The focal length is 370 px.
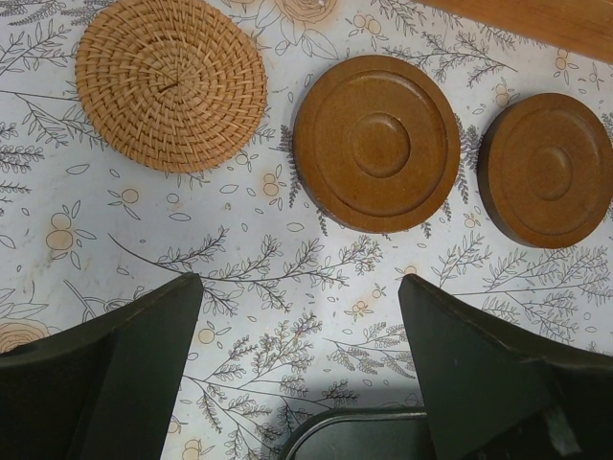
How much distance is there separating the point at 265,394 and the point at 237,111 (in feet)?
0.547

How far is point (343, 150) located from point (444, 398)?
155 millimetres

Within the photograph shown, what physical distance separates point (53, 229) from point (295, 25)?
18.0cm

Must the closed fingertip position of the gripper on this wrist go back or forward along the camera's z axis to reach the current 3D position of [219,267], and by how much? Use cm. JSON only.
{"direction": "forward", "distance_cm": 6.6}

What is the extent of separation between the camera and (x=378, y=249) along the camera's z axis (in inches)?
9.43

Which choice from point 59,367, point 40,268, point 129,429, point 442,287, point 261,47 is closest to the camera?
point 59,367

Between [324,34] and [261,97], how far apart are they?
0.060 m

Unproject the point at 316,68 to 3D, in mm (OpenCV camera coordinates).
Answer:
(5, -102, 228)

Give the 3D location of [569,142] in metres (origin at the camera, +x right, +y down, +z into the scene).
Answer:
(0.187, -0.067, 0.264)

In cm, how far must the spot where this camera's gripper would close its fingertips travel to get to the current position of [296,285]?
7.9

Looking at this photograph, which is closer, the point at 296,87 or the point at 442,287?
the point at 296,87

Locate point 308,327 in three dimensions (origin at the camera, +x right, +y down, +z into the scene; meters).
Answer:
(0.000, 0.057, 0.229)

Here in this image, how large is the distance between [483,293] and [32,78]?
0.300 meters

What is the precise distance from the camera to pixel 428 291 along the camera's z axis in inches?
4.73

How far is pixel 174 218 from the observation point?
0.209 meters

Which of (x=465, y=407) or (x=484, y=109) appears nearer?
(x=465, y=407)

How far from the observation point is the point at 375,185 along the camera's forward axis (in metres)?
0.229

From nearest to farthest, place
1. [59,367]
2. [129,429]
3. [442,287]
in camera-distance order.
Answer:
[59,367] → [129,429] → [442,287]

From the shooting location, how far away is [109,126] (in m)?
0.194

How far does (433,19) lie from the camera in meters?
0.247

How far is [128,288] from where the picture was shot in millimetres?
204

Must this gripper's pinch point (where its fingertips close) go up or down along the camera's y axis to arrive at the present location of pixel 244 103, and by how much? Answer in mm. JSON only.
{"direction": "up", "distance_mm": 94}

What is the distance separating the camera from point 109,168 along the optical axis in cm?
20.0

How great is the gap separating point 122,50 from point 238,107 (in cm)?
6.6

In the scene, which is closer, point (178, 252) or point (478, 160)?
point (178, 252)

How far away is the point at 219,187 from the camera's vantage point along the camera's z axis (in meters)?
0.215

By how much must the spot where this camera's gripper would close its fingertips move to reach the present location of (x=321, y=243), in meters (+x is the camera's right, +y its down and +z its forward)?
(0.012, -0.013, 0.081)
